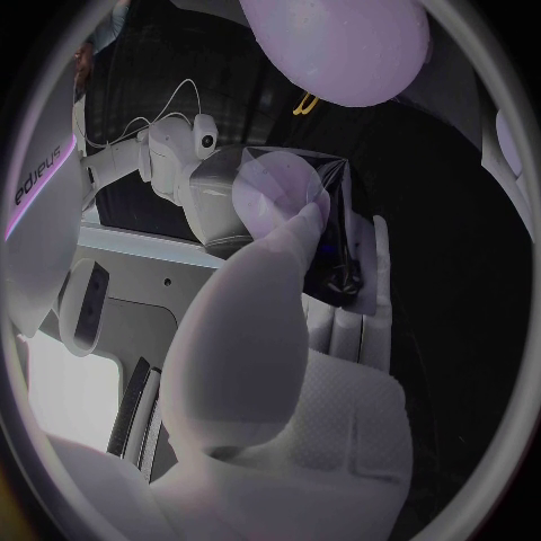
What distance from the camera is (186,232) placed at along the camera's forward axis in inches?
58.85

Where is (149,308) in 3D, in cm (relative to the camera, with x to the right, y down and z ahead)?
(-113.4, 27.2, 112.5)

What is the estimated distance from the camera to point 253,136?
38.70 inches

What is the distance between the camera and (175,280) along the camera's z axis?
135.1 centimetres

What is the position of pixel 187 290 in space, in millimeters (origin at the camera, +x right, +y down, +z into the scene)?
(-847, 150, 1386)

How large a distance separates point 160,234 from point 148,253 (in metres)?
0.22

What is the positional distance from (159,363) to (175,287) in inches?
23.39

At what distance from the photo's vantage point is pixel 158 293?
1216mm

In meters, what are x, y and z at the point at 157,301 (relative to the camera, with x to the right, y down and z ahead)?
(-1.081, 0.226, 1.185)

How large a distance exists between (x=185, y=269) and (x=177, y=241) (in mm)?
292

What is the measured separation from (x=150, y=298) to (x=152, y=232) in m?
0.59

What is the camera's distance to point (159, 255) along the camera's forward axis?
1336 mm

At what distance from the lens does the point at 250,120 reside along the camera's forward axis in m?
0.89

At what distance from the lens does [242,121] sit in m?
0.88

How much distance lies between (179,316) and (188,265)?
17.51 inches

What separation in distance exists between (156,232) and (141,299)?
60.4cm

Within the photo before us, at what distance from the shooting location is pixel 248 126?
3.020ft

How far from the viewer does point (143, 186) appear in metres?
0.99
